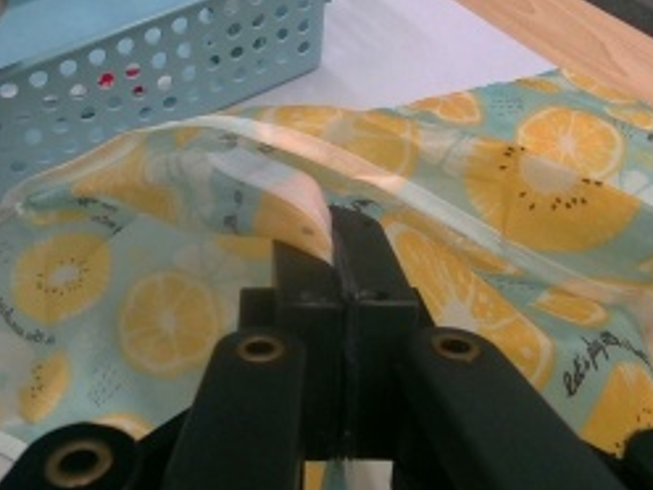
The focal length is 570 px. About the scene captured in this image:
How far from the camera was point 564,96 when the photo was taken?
325 millimetres

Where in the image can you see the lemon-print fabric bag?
(530,212)

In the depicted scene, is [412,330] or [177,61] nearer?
[412,330]

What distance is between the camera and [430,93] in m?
0.353

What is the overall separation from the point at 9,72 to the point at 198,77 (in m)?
0.101

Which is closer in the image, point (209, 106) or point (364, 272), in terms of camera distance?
point (364, 272)

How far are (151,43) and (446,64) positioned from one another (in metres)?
0.188

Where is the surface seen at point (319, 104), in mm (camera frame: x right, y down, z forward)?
(-5, -86, 347)

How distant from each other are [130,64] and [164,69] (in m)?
0.020

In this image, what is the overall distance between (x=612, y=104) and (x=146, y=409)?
286 mm

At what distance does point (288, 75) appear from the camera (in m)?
0.352

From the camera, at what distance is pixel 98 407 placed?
0.739ft

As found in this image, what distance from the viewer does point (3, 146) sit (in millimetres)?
273

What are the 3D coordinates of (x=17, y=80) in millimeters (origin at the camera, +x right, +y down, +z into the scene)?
(-143, -76, 250)

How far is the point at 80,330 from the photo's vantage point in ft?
0.725

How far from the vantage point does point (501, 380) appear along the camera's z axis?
6.9cm

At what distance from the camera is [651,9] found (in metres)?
1.469
